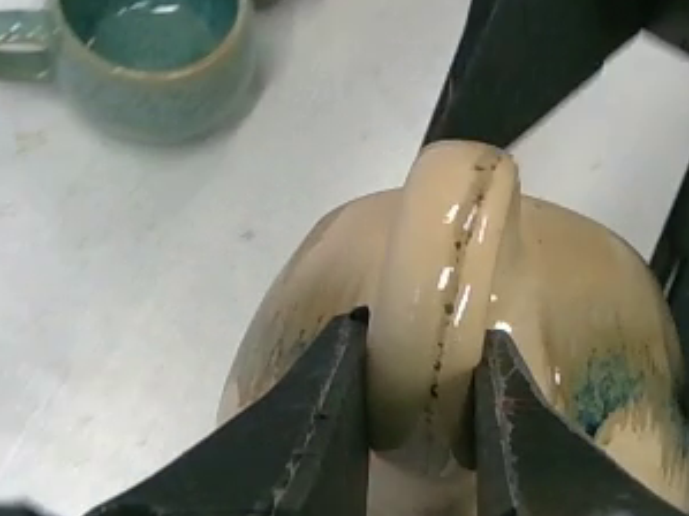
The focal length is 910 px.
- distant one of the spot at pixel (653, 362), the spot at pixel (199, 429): The spot at pixel (199, 429).
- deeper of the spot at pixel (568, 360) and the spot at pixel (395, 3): The spot at pixel (395, 3).
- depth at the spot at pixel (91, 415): 47.7 centimeters.
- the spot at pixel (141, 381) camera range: 48.5 centimeters.
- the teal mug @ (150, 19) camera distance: 52.1 centimeters.
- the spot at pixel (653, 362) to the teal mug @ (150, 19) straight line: 41.7 centimeters.
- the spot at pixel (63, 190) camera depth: 50.4 centimeters.
